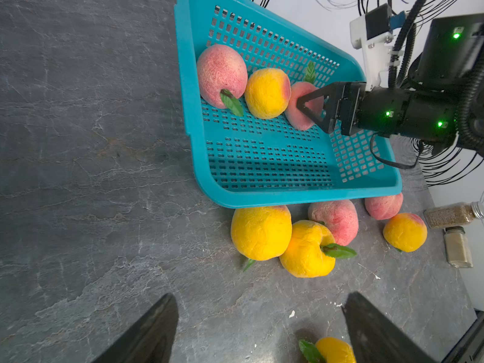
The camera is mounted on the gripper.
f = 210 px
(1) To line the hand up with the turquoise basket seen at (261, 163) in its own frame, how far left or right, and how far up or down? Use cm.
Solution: Right by 0.2 cm, down by 3.4 cm.
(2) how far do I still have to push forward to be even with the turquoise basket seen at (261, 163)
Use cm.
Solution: About 25.3 cm.
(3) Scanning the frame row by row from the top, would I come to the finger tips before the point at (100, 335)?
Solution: Yes.
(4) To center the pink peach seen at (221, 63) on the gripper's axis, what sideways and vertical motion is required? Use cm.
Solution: Left by 5.0 cm, up by 10.1 cm.
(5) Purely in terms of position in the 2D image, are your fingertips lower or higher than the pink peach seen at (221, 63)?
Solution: Lower.
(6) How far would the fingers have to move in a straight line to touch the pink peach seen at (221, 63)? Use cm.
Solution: About 26.2 cm.
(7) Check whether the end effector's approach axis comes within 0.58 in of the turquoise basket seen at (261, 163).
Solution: No.
